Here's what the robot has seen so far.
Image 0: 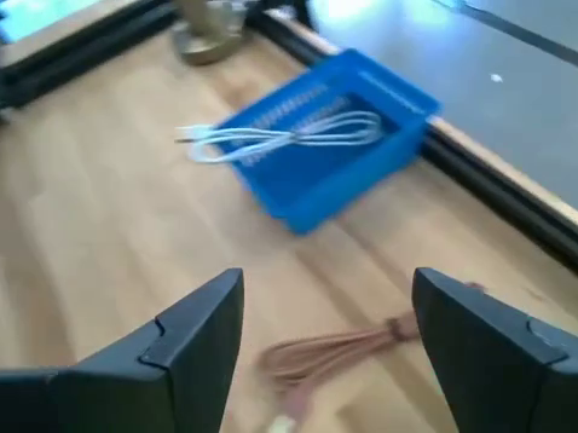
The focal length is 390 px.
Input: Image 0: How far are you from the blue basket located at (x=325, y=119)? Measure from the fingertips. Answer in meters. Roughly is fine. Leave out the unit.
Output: 0.28
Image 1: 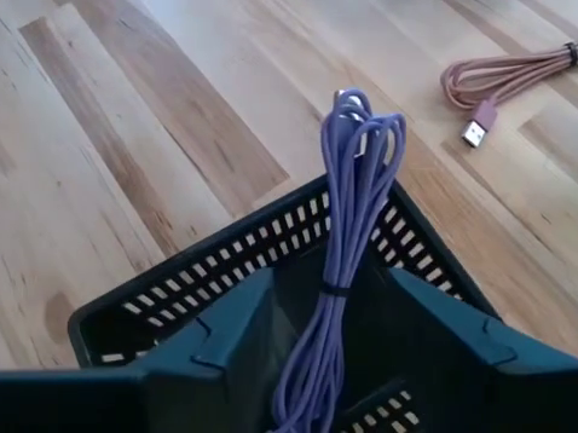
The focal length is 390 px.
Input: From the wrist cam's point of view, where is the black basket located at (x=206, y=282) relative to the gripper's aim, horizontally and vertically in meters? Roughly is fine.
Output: left by 0.06, down by 0.04
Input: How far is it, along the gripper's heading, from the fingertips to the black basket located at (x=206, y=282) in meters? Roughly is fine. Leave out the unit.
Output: 0.07
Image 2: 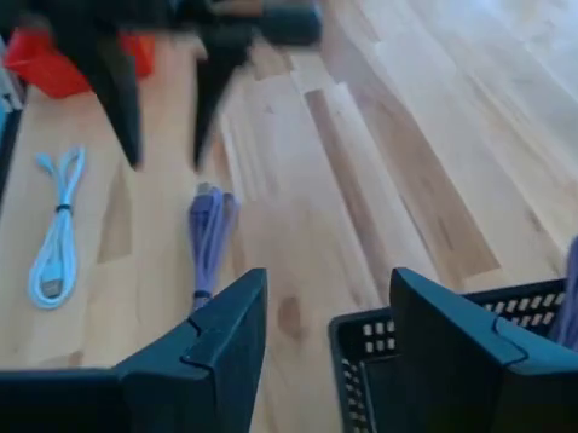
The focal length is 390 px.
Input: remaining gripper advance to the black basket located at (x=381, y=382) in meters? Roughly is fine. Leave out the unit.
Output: 0.10
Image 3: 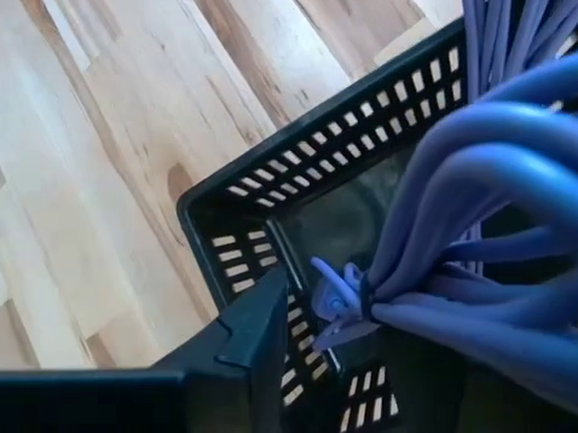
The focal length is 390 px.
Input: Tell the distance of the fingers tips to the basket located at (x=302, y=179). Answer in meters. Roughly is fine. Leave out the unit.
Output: 0.08
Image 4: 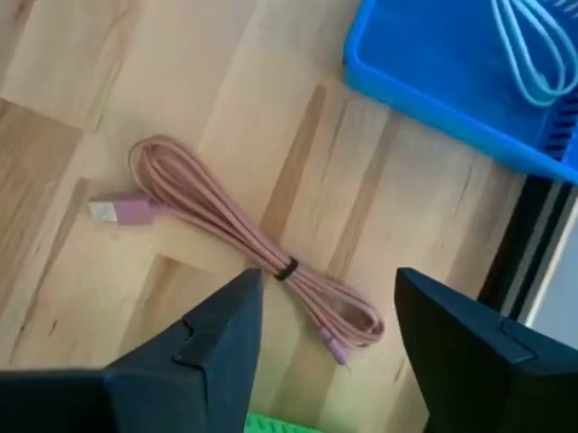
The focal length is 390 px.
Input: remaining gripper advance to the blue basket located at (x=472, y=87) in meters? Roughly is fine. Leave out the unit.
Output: 0.14
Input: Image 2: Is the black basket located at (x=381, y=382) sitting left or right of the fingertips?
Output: right
